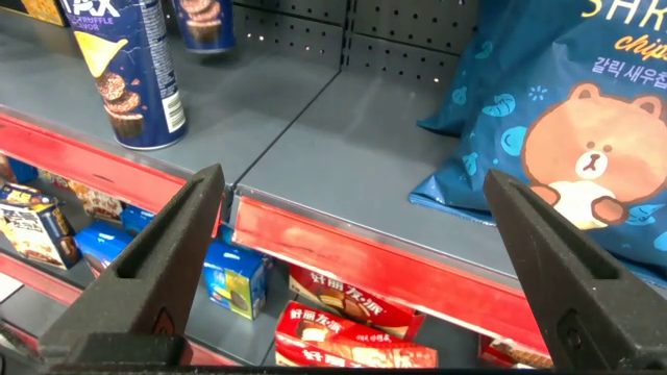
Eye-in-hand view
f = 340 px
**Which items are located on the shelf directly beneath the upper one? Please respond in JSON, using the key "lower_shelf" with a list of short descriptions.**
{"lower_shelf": ["blue boxes", "red packages"]}

**Give the 3D distance separating the bear at (584, 115) and the spot at pixel (477, 305). [inches]**
5.7 inches

**Order the spot at pixel (117, 342) and the spot at pixel (609, 39) by distance to the camera: which is closest?**
the spot at pixel (117, 342)

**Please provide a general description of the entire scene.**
The photograph shows grey store shelving with red front edges and a perforated back panel, stocked with packaged snacks. The upper shelf has a wide empty area between its products, while colourful boxes and packages are visible on the level below. Two dark gripper fingers extend into the view from the bottom.

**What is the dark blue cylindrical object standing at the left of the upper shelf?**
It is a canister of snack chips.

**How far off is the spot at pixel (369, 106) from whoever took this picture? [inches]**
15.6 inches

**is the camera less than 4.4 inches away from the bear at (584, 115)
Write 1 for yes and 0 for no.**
0

